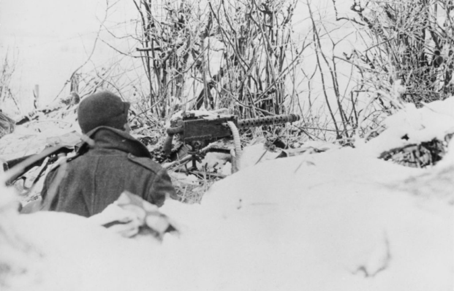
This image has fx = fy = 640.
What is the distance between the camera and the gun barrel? I'd estimate 425 centimetres.
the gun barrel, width Around 6 centimetres across.
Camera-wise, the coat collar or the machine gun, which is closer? The coat collar is closest.
